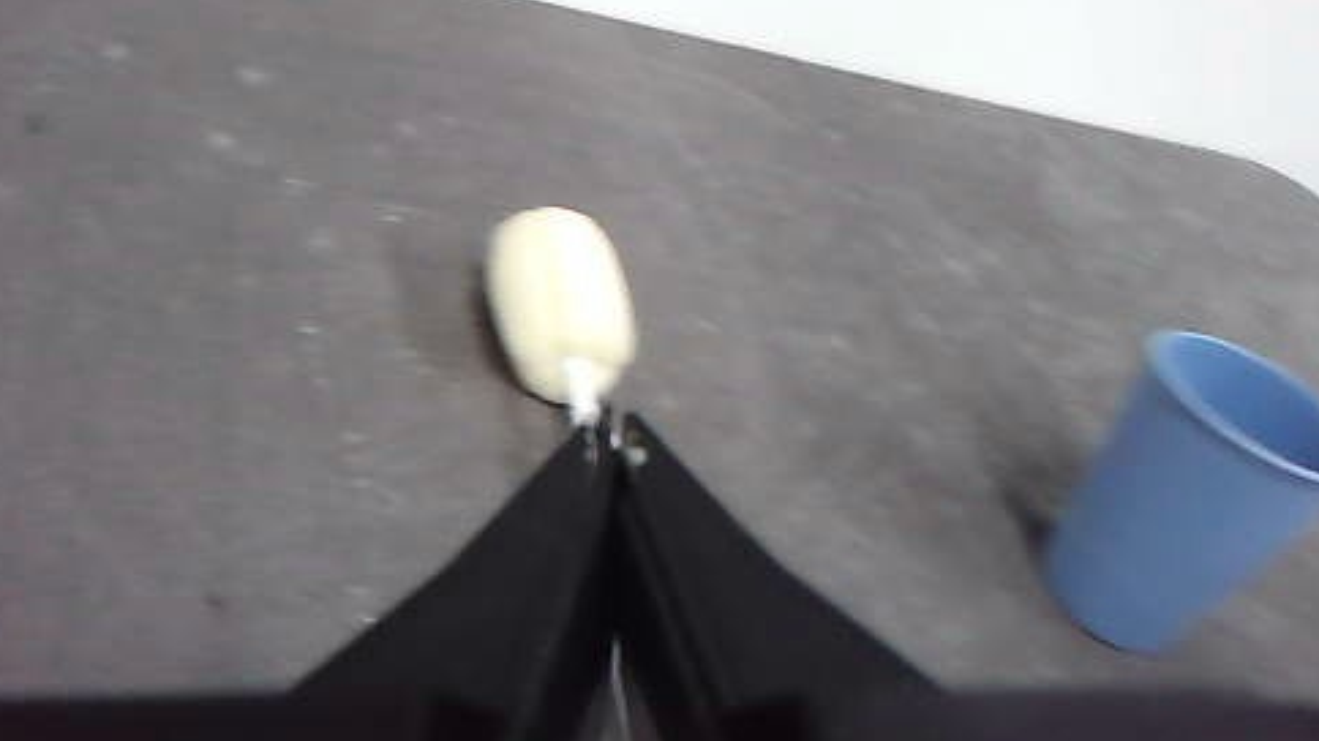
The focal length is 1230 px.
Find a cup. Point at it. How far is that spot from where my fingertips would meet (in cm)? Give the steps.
Where the fingertips would meet: at (621, 503), depth ≈ 12.3 cm
Cup: at (1205, 486), depth ≈ 44.5 cm
Forward = object depth - fingertip depth = 44.5 - 12.3 = 32.2 cm
Right of the fingertips ≈ 21.2 cm
Down from the fingertips ≈ 7.1 cm
Straight-line distance = √(forward² + right² + down²) = √(32.2² + 21.2² + 7.1²) = 39.2 cm
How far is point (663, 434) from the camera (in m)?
0.497
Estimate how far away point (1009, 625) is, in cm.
46.4
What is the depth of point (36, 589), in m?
0.332
